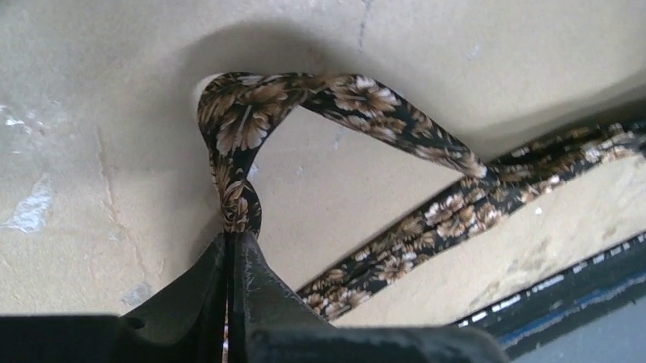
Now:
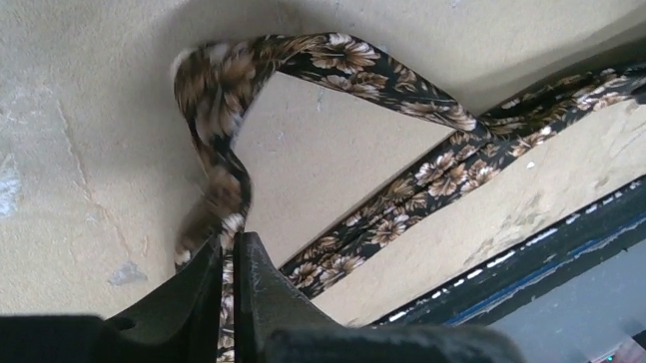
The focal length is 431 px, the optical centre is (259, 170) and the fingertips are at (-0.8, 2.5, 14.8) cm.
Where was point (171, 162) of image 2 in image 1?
[192, 189]
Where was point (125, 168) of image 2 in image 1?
[149, 192]
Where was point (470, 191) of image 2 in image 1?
[478, 234]
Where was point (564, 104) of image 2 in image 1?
[572, 155]
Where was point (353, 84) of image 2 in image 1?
[373, 126]
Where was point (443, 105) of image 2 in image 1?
[456, 151]
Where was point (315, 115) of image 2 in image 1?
[332, 152]
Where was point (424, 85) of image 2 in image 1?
[440, 131]
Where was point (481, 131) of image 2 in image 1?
[491, 178]
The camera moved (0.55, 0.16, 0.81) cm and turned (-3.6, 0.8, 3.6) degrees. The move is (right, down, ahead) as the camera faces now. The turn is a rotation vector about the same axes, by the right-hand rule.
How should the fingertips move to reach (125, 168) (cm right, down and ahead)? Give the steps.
Match in image 1: (149, 192)
Lens distortion: small
Corrected for the turn = (149, 192) rotated by (3.6, -0.8, -3.6) degrees = (144, 172)
Parallax in x = 144 - 125 = 19 px
Pixels from centre = 144 - 259 = -115 px
Depth = (focal length * move right - pixels from centre * move ahead) / parallax = (431 * 0.55 - (-115) * 0.81) / 19 = (237.05 - (-93.15)) / 19 = 330.2 / 19 = 17.4 cm
Right of the camera = (x - centre x) * depth / focal length = (125 - 259) * 17.4 / 431 = -5.4 cm
Down from the camera = (y - centre y) * depth / focal length = (168 - 170) * 17.4 / 431 = -0.1 cm
From the fingertips = (right, down, depth) - fingertips = (-5.4, -0.1, 17.4) - (-0.8, 2.5, 14.8) = (-4.6, -2.6, 2.6) cm
Between the fingers? no
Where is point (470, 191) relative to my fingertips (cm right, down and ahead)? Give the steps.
Match in image 1: (478, 234)
Lens distortion: small
Corrected for the turn = (478, 234) rotated by (3.6, -0.8, -3.6) degrees = (472, 193)
Parallax in x = 472 - 470 = 2 px, too small to triangulate
Depth by eye ≈ 25.9 cm
Right of the camera = (x - centre x) * depth / focal length = (470 - 259) * 25.9 / 431 = 12.7 cm
Down from the camera = (y - centre y) * depth / focal length = (191 - 170) * 25.9 / 431 = 1.3 cm
From the fingertips = (right, down, depth) - fingertips = (12.7, 1.3, 25.9) - (-0.8, 2.5, 14.8) = (13.5, -1.2, 11.1) cm
Between the fingers? no
